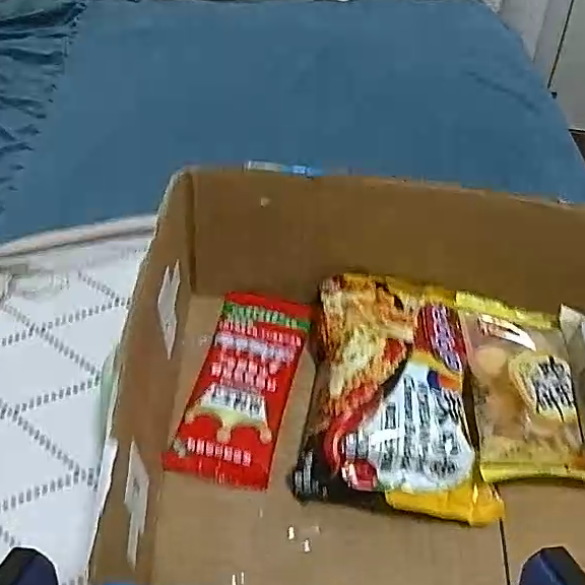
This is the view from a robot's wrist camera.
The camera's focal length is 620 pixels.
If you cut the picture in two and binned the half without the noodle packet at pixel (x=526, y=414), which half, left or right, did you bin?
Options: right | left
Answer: left
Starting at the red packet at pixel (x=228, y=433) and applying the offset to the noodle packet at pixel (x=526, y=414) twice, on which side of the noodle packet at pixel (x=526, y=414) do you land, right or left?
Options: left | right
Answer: right
